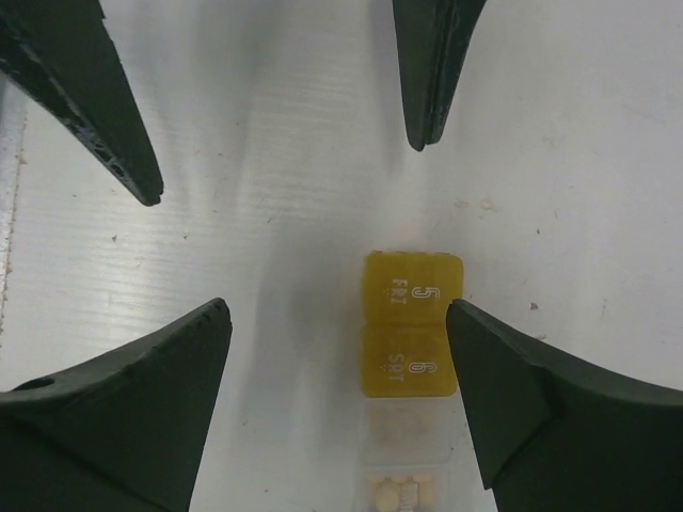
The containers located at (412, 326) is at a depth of 6 inches.
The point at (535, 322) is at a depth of 8 inches.
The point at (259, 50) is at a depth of 7 inches.
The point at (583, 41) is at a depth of 8 inches.
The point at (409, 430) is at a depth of 8 inches.
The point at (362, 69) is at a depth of 7 inches.
